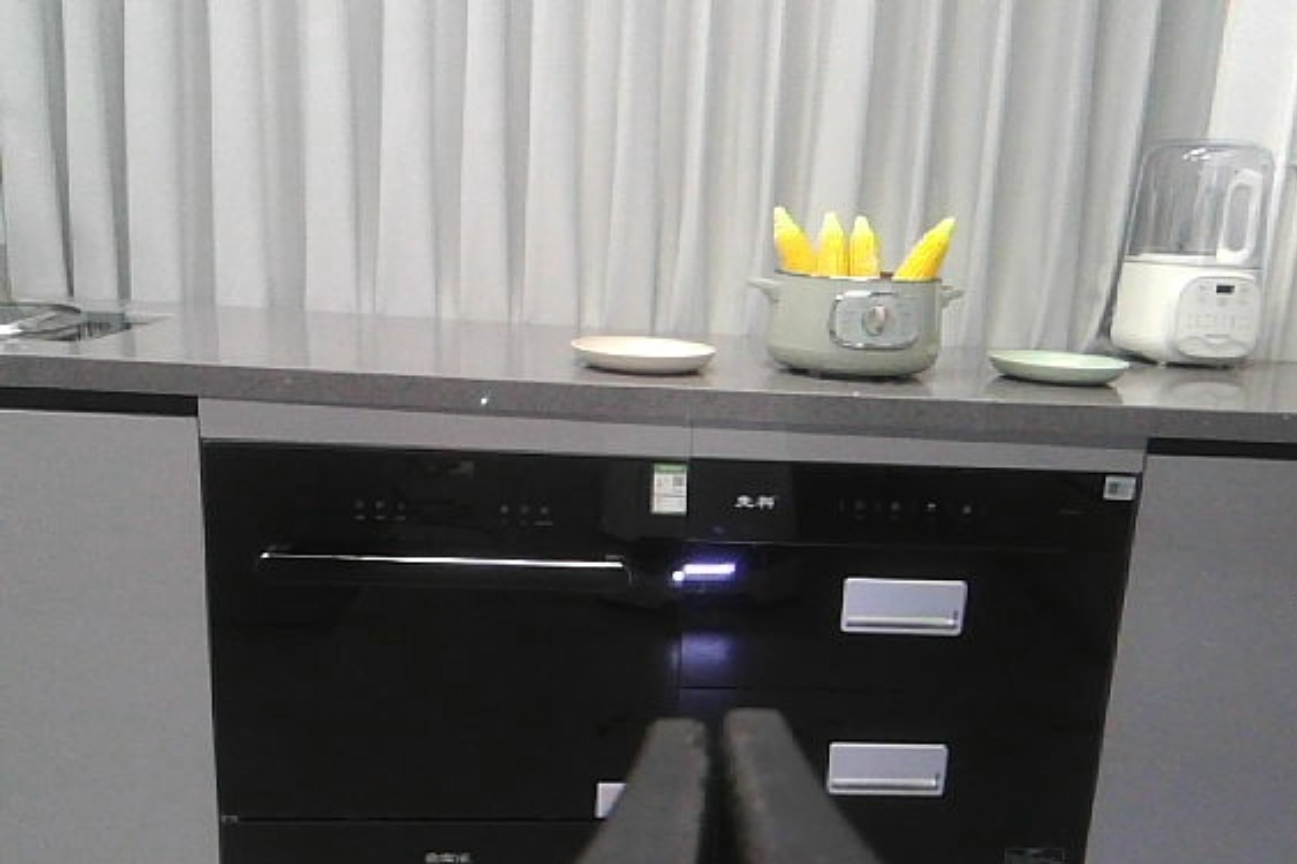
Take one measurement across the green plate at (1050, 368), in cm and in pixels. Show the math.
Actual span ≈ 17.7 cm
Endpoints: (996, 368), (1127, 368)
Span in pixels = 1127 − 996 = 131 px
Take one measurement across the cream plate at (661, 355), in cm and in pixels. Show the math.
Actual span ≈ 17.9 cm
Endpoints: (574, 355), (713, 355)
Span in pixels = 713 − 574 = 139 px
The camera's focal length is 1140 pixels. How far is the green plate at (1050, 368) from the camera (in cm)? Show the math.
Distance from the camera = focal length × actual span ÷ span in pixels = 1140 × 17.7 ÷ 131 = 154.0 cm
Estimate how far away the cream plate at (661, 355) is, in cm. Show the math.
Distance from the camera = focal length × actual span ÷ span in pixels = 1140 × 17.9 ÷ 139 = 146.8 cm
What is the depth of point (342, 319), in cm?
188.1
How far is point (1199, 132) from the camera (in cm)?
200.3
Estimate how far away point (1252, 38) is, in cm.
194.2
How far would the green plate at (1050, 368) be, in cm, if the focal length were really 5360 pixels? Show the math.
Distance from the camera = focal length × actual span ÷ span in pixels = 5360 × 17.7 ÷ 131 = 724.2 cm
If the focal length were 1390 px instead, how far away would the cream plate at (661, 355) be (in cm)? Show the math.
Distance from the camera = focal length × actual span ÷ span in pixels = 1390 × 17.9 ÷ 139 = 179.0 cm
